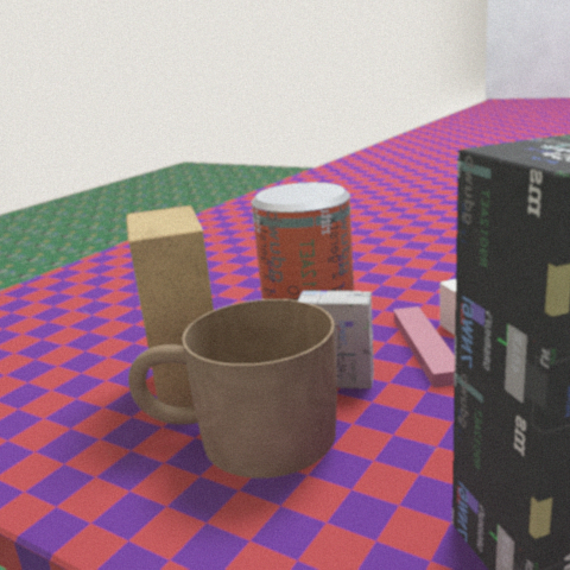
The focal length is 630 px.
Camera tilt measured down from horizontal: 21 deg
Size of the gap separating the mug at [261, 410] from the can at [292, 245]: 2.8 in
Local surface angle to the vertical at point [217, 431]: 3 deg
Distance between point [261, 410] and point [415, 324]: 7.5 in
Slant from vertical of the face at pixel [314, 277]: 0 deg
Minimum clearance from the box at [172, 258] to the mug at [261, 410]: 0.2 in
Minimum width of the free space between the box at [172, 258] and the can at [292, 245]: 2.0 in
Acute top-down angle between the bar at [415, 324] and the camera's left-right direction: 85 deg
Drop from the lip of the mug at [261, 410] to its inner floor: 2.7 in
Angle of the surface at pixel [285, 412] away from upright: 2 deg
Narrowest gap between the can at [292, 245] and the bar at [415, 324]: 1.2 in
